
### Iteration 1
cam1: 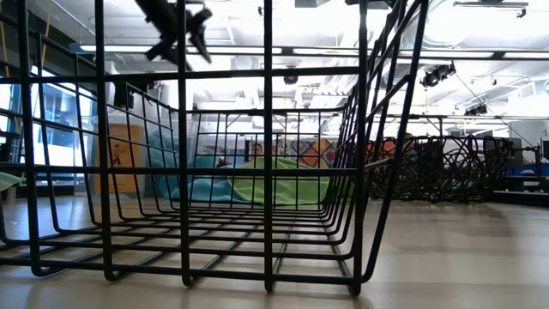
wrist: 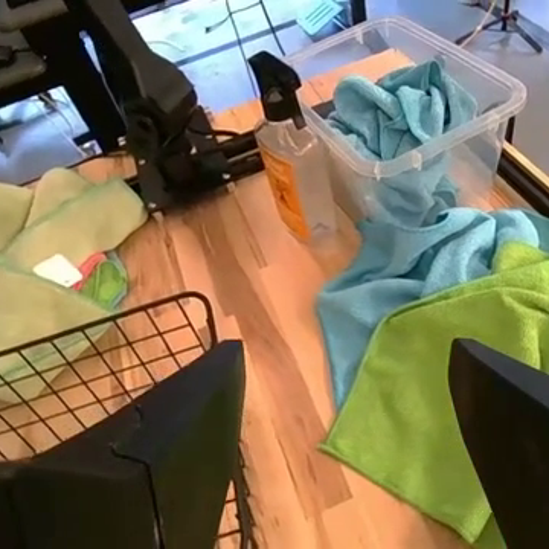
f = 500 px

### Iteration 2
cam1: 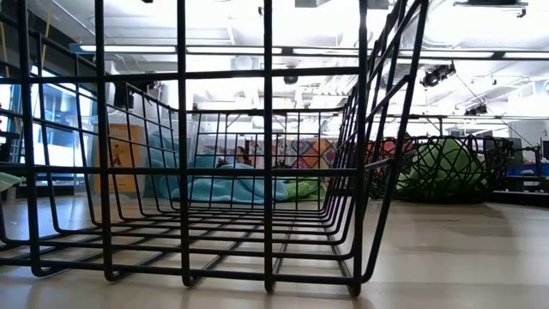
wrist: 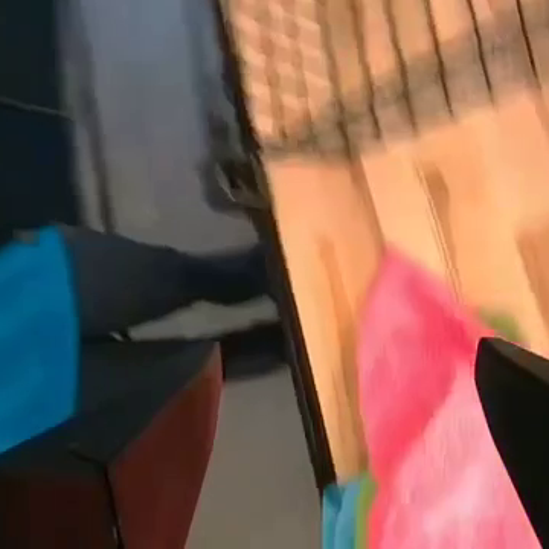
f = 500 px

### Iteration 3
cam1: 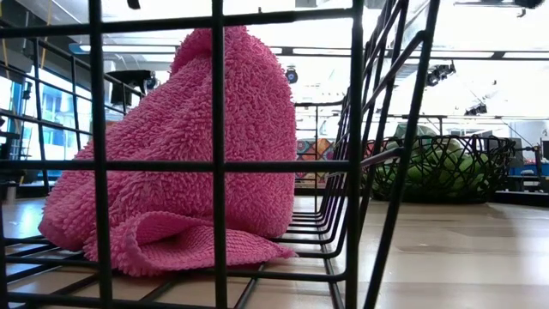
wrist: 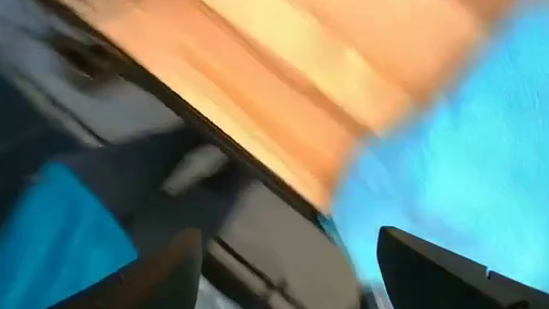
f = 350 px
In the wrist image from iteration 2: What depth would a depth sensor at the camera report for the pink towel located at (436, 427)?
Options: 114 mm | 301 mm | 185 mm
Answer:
301 mm
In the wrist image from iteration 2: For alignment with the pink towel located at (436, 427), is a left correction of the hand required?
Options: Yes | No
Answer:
No
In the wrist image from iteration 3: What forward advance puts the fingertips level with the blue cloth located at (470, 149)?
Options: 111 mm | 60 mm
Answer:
111 mm
